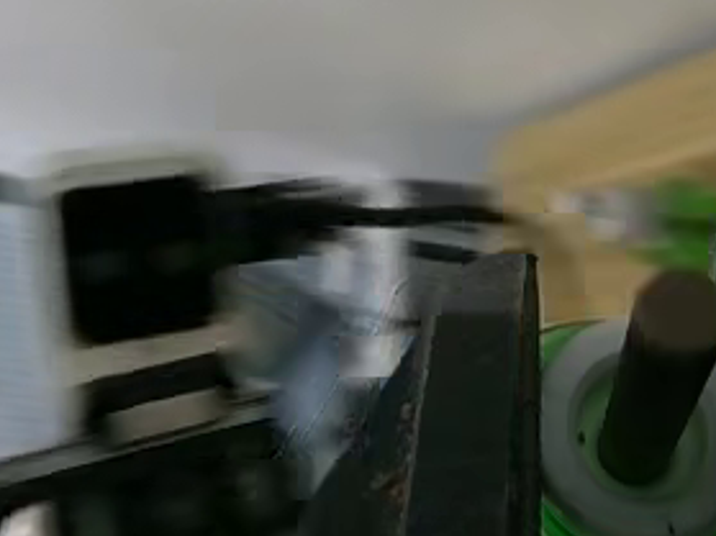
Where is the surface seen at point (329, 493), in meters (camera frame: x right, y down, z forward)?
(-0.002, 0.015, 0.071)

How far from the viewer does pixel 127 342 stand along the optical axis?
27.1 centimetres

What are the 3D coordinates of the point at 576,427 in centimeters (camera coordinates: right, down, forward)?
(2.0, 1.5, 9.2)

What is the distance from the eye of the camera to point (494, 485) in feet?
0.22

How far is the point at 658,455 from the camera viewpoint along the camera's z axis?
0.09 metres

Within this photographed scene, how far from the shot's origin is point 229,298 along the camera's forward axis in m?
0.28

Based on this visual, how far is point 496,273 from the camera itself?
0.292ft

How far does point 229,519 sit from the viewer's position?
9.91 inches

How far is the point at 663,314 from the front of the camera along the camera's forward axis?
2.86 inches

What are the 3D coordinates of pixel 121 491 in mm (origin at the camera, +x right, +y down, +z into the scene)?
(-53, 51, 248)

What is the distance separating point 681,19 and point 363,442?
1.462ft

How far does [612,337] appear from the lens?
0.09 metres

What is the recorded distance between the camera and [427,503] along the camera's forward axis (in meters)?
0.07

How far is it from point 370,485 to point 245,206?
22.9cm
